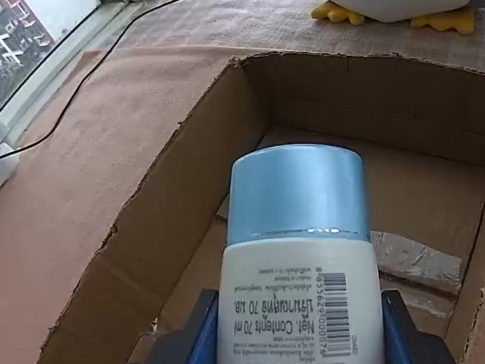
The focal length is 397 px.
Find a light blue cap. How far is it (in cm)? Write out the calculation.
Position in the image: (299, 194)
Endpoints: (230, 196), (364, 191)
Size in the image = sqrt((364 - 230)^2 + (196 - 191)^2) = 134 px
Real size ≈ 4.0 cm
Depth = focal length * real size / size in the image = 397 * 4.0 / 134 = 11.9 cm
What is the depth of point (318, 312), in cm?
9.4
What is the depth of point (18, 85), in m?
0.463
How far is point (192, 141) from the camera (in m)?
0.223
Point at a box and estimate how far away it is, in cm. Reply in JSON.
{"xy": [143, 240], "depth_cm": 20.6}
